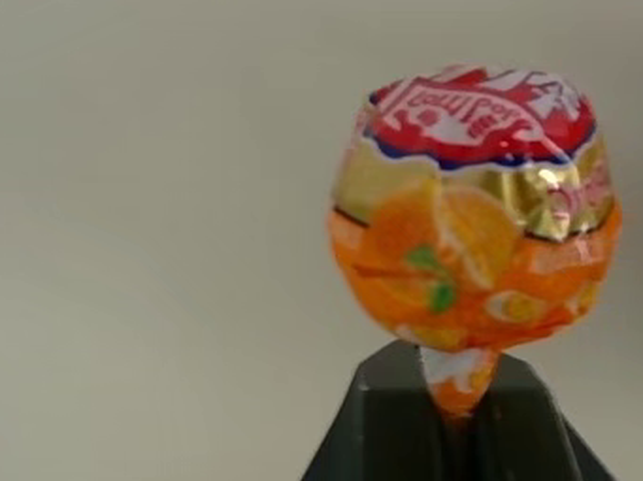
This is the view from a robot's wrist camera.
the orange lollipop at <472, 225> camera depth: 6.9cm.
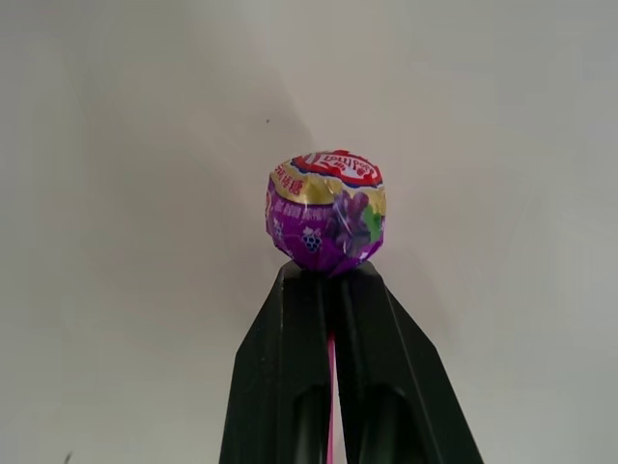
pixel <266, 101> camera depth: 12.1cm.
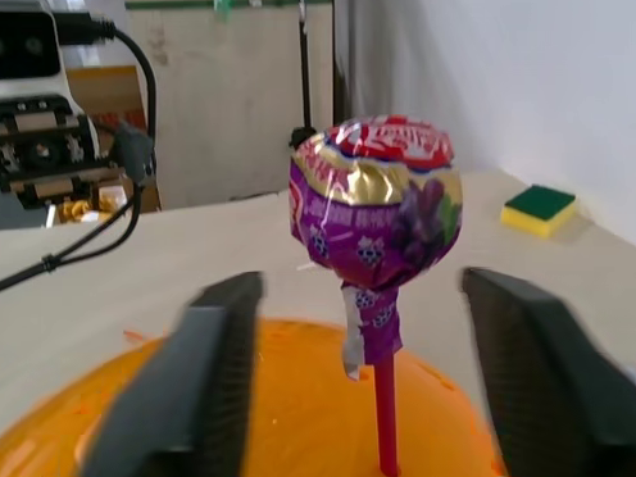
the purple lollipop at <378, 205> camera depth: 8.7cm.
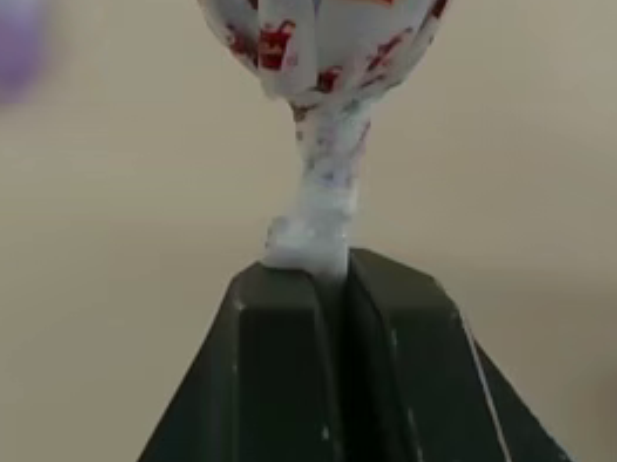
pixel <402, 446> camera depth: 6.6cm.
